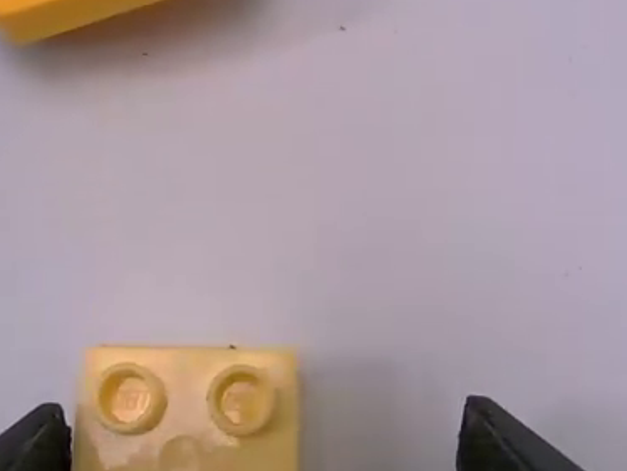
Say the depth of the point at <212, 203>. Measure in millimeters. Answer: 125 mm
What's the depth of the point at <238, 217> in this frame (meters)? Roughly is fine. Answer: 0.12 m
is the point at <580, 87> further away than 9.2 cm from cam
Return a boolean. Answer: true
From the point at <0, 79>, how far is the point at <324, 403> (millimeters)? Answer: 93 mm
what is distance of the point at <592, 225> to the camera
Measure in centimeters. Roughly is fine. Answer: 13 cm
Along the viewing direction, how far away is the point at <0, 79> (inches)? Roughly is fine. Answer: 5 in
